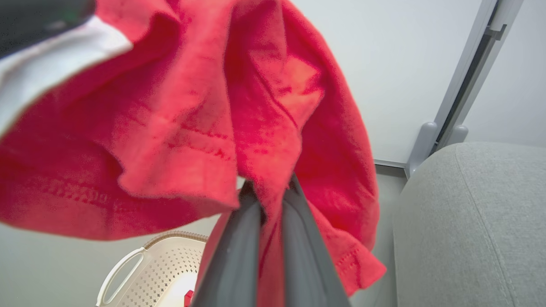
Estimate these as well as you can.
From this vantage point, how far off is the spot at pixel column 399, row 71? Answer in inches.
~22.4 in
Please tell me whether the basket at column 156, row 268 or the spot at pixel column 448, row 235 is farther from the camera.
the basket at column 156, row 268
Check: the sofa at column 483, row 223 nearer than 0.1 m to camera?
no
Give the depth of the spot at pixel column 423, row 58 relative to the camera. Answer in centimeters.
~53.4 cm
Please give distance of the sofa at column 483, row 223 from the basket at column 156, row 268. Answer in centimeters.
~57.7 cm
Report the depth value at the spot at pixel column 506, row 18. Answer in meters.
~0.440 m
